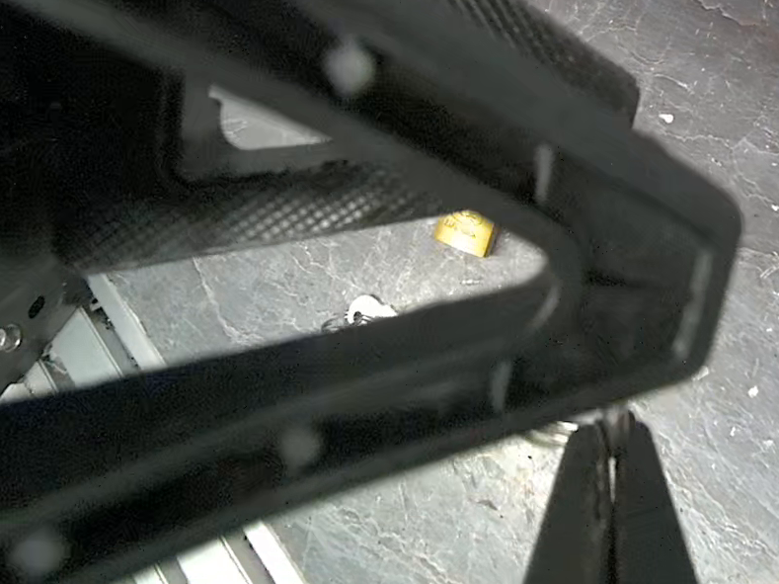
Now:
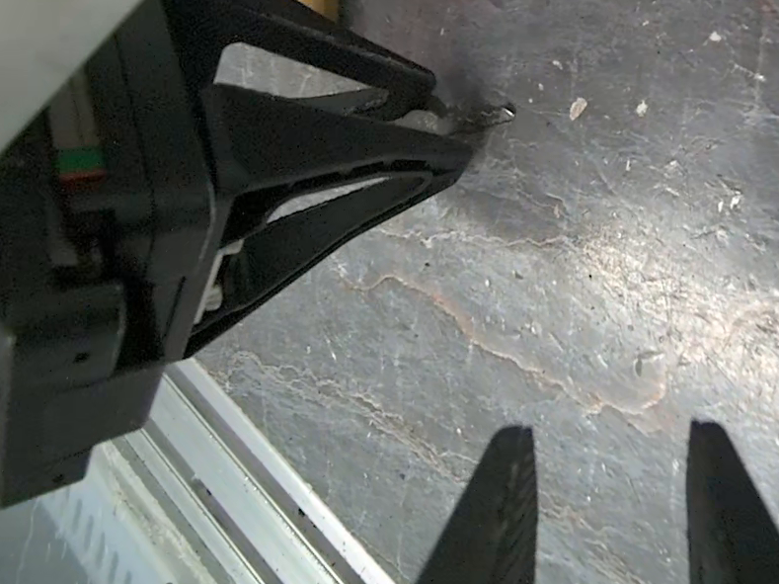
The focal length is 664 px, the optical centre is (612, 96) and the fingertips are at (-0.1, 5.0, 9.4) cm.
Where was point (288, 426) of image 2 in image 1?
[332, 567]
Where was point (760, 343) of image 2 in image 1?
out of view
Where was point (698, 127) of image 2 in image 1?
out of view
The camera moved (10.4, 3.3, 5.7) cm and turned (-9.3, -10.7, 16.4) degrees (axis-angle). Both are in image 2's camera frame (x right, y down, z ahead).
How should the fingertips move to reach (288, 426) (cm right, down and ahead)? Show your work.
Same point in image 1: (332, 567)
Lens distortion: small
With the camera's turn undone = (332, 567) rotated by (9.3, 10.7, -16.4) degrees = (595, 441)
Disparity in x = 595 - 288 = 307 px
Pixels from centre = 595 - 612 = -17 px
Depth = (focal length * move right - pixels from centre * move ahead) / disparity = (664 * 10.4 - (-17) * 5.7) / 307 = (6905.6 - (-96.9)) / 307 = 7002.5 / 307 = 22.8 cm
Right of the camera: about -11.1 cm
Down from the camera: about 10.6 cm
From the fingertips = (right, down, depth) - fingertips = (-11.1, 10.6, 22.8) - (-0.1, 5.0, 9.4) = (-11.0, 5.6, 13.4) cm
Is that point where the fingertips would close? no
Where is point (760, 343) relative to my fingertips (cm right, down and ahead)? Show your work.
Same point in image 1: out of view, so can't triangulate
Estimated depth: about 15.7 cm
Right of the camera: about 3.5 cm
Down from the camera: about 5.5 cm
From the fingertips = (right, down, depth) - fingertips = (3.5, 5.5, 15.7) - (-0.1, 5.0, 9.4) = (3.6, 0.5, 6.3) cm
Is that point where the fingertips would close? no
